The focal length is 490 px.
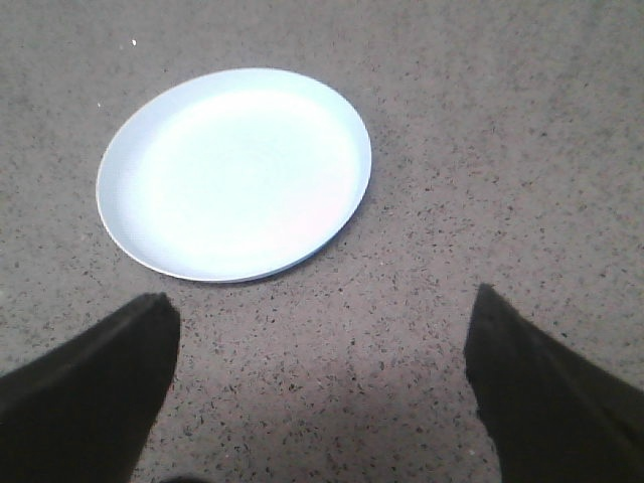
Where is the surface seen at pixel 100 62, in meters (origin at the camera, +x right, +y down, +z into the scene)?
(-0.199, -0.140, 0.445)

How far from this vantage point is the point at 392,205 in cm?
33.0

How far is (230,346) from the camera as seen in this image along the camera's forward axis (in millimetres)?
284

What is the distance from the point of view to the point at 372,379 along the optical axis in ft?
0.874

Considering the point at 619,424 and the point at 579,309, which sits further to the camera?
the point at 579,309

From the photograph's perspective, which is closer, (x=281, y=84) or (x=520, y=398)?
(x=520, y=398)

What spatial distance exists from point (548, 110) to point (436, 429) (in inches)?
9.57

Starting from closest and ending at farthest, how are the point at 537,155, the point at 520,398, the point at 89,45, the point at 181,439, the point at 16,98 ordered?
the point at 520,398, the point at 181,439, the point at 537,155, the point at 16,98, the point at 89,45

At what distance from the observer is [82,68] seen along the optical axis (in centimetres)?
44.2

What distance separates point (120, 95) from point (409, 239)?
0.274 m

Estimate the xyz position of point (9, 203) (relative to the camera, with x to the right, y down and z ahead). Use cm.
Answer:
(-22.6, -1.1, 36.0)

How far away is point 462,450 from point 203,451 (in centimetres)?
12.9

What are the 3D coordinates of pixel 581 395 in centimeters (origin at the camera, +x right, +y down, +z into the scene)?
(3.8, 2.6, 7.3)

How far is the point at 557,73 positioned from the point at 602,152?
0.272ft

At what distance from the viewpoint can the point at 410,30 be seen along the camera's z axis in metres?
0.434

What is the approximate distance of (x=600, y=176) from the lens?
326 millimetres

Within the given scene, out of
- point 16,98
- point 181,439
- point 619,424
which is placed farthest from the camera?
point 16,98

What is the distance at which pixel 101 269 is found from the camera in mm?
322

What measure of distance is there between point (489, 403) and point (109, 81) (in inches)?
16.79

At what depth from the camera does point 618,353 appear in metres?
0.263

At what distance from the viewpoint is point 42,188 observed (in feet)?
1.199

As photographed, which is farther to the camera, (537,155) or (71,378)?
(537,155)
